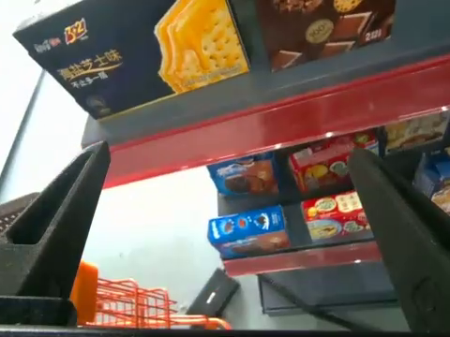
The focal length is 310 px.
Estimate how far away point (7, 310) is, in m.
0.062
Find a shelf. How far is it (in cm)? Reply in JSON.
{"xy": [298, 111], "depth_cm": 24.4}
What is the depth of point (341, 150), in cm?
56.2
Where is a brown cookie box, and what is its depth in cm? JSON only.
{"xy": [327, 22], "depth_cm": 21.6}
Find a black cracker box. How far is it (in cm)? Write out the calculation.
Pixel: (139, 51)
Opposite edges: (49, 72), (231, 18)
Apparent size = sqrt((231 - 49)^2 + (72 - 18)^2) = 190 px
Actual size: about 16.0 cm
Depth = focal length * actual size / apparent size = 310 * 16.0 / 190 = 26.1 cm
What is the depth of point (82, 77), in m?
0.267
